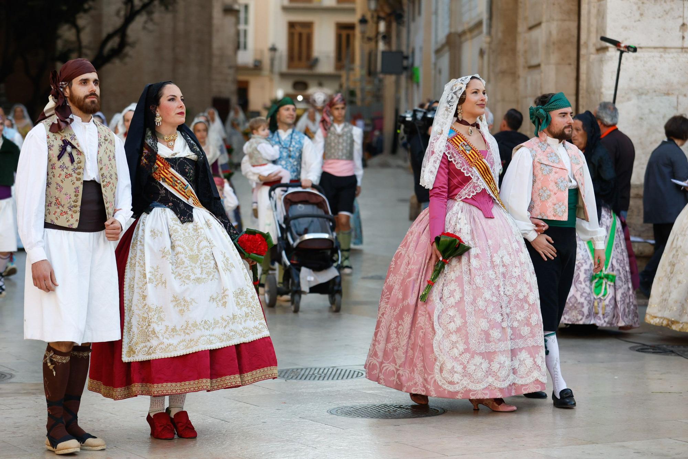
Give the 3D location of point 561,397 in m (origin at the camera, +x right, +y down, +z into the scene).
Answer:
(1.29, 1.00, 6.18)

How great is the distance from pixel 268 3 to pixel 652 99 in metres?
65.8

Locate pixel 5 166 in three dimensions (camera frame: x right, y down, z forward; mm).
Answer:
(-3593, -664, 11039)

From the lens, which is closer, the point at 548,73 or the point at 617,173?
the point at 617,173

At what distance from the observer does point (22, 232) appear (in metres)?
4.98

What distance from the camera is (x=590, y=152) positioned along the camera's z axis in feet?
28.4

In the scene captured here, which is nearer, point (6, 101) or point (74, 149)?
point (74, 149)

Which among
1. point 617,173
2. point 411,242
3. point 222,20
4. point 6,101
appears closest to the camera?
point 411,242

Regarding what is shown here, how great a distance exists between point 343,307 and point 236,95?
32.8 m

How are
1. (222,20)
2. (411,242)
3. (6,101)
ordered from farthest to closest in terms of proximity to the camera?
1. (222,20)
2. (6,101)
3. (411,242)

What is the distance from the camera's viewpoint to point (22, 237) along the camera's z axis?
5.00 m

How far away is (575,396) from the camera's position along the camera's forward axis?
655cm

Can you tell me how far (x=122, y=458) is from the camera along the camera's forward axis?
5.09m

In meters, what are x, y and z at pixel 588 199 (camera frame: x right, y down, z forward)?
(1.53, -0.18, 6.48)

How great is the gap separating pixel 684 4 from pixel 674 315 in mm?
4076

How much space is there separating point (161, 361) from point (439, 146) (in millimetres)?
2057

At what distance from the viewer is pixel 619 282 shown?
883 cm

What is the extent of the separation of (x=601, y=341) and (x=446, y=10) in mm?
18458

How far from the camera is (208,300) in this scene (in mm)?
5414

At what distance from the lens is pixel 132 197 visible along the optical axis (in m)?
5.57

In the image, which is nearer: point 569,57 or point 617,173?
point 617,173

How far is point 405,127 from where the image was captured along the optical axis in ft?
30.9

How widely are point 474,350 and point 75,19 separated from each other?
2442 centimetres
